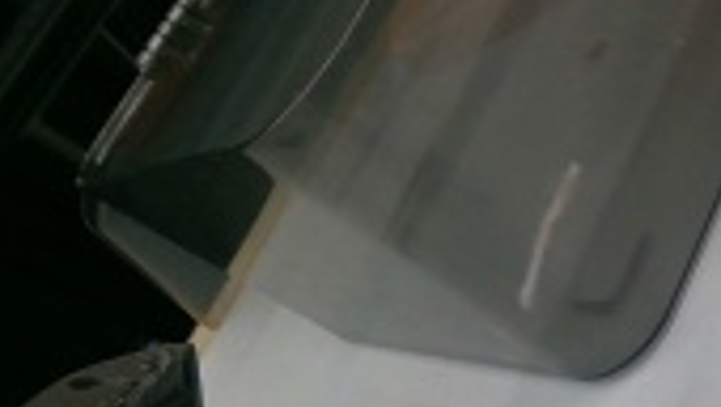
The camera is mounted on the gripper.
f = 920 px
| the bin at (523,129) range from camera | 19 cm |
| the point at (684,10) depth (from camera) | 21 cm |
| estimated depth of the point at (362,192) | 18 cm |
